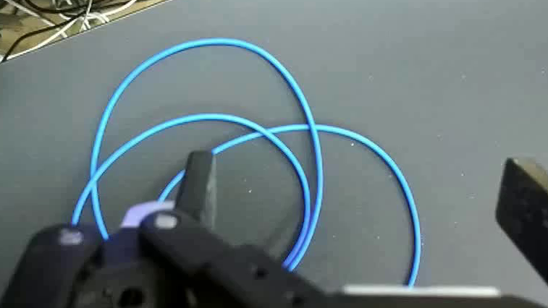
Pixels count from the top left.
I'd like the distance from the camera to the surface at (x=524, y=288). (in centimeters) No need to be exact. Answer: 67 centimeters.
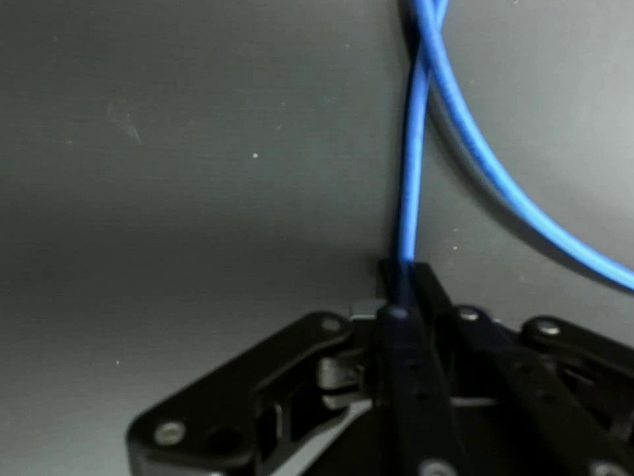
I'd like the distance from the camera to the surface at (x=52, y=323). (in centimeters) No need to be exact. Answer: 18 centimeters.
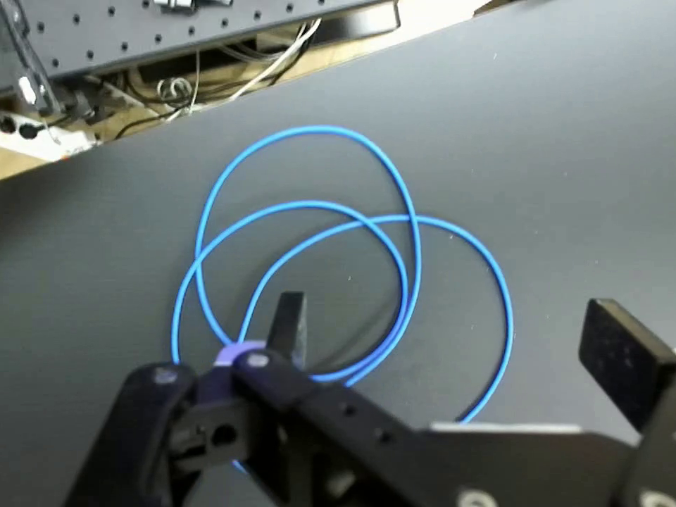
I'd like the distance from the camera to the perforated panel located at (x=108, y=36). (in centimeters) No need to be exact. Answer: 45 centimeters.
